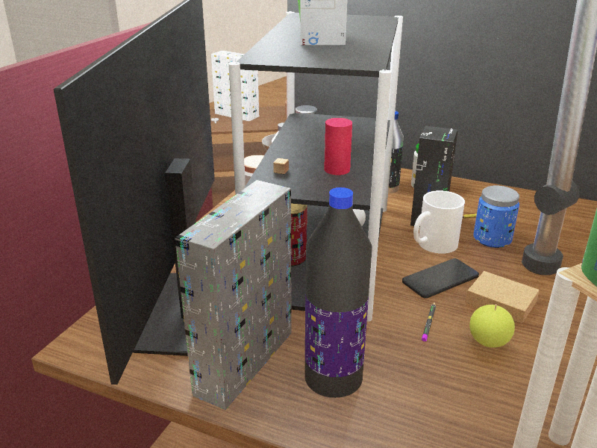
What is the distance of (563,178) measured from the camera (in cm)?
108.6

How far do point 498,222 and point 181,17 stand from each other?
0.718 m

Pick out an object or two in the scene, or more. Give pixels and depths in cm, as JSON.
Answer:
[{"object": "phone", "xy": [439, 278], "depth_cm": 114.6}]

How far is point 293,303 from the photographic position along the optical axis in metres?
1.075

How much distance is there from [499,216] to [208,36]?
3.855 m

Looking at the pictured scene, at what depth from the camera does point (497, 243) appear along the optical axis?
124.7 cm

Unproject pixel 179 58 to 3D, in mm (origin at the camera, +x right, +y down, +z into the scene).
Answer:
(-187, -260, 961)

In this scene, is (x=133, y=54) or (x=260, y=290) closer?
(x=133, y=54)

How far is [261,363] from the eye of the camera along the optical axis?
0.938 metres

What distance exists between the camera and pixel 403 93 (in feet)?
5.131

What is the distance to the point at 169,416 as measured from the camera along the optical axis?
881 millimetres

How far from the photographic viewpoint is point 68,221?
1354 mm

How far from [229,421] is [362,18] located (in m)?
0.781

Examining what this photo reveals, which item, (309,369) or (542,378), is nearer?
(542,378)

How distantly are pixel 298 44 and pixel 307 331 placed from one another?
0.459 metres

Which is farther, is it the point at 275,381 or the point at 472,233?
the point at 472,233

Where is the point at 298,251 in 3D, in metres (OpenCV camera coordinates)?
(-0.001, 0.052, 1.162)

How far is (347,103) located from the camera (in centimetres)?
163.8
